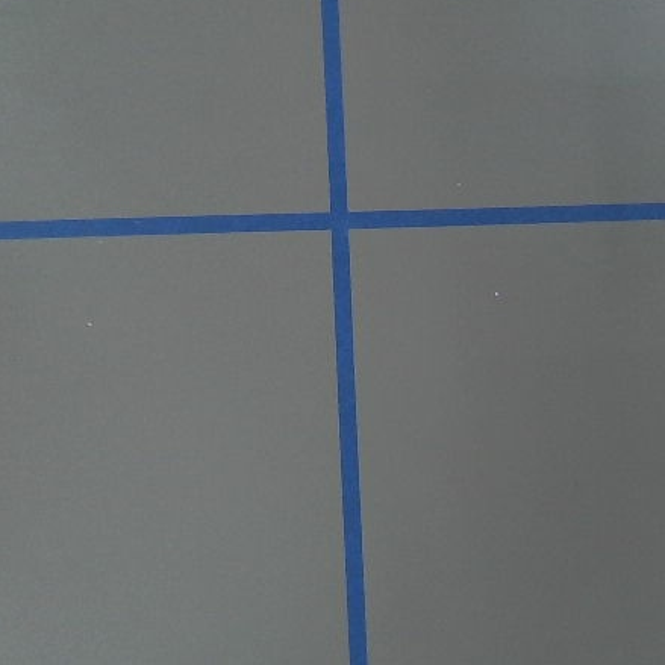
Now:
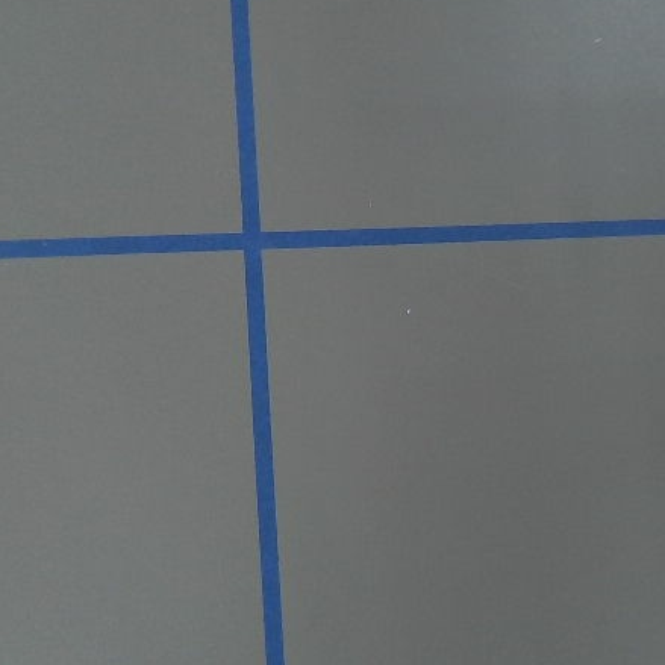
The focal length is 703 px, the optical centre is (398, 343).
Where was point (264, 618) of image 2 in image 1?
[347, 600]
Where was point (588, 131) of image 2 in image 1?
out of view
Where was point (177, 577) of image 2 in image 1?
[262, 556]
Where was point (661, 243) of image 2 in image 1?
out of view
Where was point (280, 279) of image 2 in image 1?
[367, 259]
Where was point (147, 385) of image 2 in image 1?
[235, 364]
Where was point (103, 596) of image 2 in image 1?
[190, 571]
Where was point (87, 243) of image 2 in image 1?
[178, 222]
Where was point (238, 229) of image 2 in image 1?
[326, 208]
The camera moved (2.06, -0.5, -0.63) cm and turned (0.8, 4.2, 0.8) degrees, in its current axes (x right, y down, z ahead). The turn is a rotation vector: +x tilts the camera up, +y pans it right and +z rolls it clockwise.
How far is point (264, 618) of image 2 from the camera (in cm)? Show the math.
Same point in image 1: (347, 600)
Lens distortion: small
Corrected for the turn = (347, 600) rotated by (-0.8, -4.2, -0.8) degrees = (298, 614)
Shift in x = 298 − 264 = 34 px
Pixels from centre = 298 − 398 = -100 px
Depth = (focal length × move right − pixels from centre × move ahead) / shift = (703 × 2.06 − (-100) × (-0.63)) / 34 = (1448.18 − 63) / 34 = 1385.18 / 34 = 40.7 cm
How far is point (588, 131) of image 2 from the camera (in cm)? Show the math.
Same point in image 1: out of view, so can't triangulate
Depth ≈ 44.4 cm
